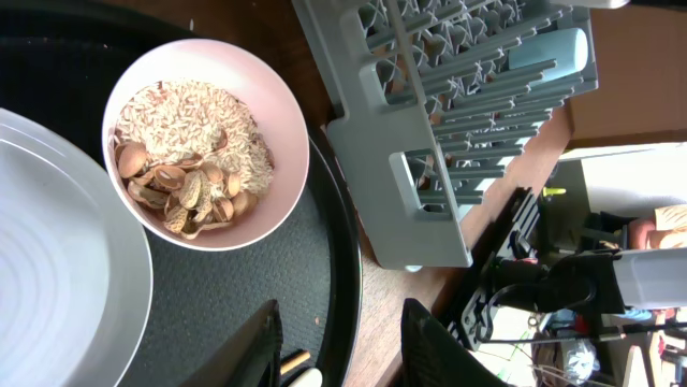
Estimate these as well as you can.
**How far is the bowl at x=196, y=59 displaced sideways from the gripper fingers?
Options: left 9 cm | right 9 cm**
left 9 cm

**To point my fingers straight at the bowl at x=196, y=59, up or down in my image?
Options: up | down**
up

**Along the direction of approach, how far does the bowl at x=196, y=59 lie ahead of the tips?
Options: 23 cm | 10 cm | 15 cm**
15 cm

